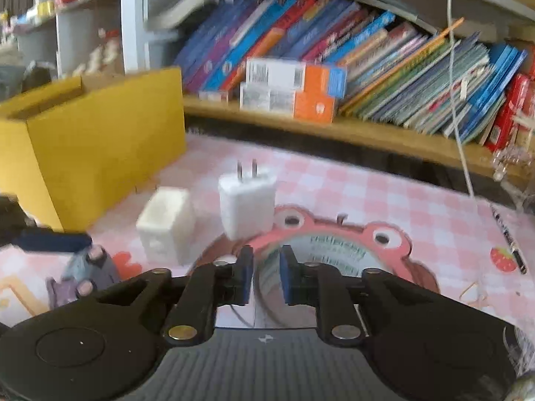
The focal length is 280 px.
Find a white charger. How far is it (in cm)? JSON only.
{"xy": [247, 198], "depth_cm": 22.0}
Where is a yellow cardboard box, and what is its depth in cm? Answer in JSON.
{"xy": [73, 145], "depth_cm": 20.4}
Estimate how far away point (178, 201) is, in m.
0.216
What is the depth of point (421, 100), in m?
0.362
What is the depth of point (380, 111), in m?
0.397
